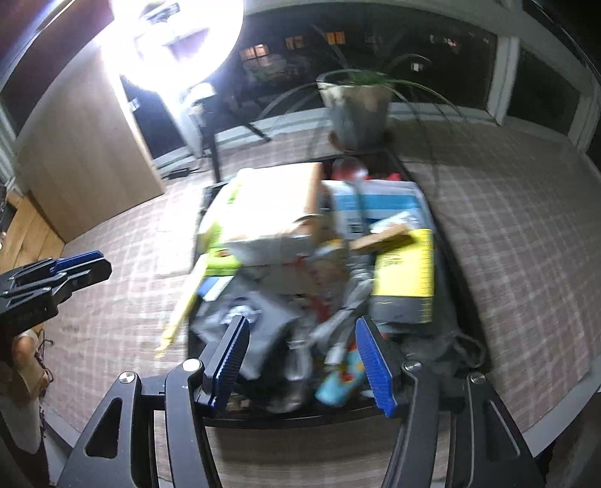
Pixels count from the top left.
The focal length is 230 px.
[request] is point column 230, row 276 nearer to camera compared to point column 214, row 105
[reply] yes
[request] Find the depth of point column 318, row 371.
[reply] roughly 17.5cm
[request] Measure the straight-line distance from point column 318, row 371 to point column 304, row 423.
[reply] roughly 6.1cm
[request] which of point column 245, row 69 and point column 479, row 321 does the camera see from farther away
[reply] point column 245, row 69
